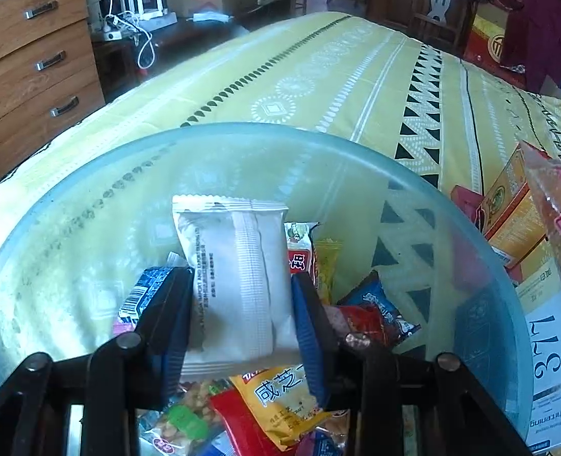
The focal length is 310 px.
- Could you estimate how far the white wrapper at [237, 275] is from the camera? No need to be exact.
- 11 centimeters.
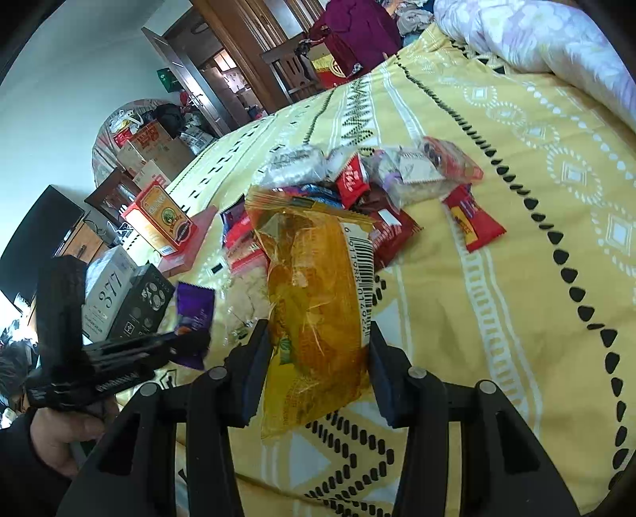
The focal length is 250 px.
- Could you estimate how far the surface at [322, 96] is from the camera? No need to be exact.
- 86 centimeters.
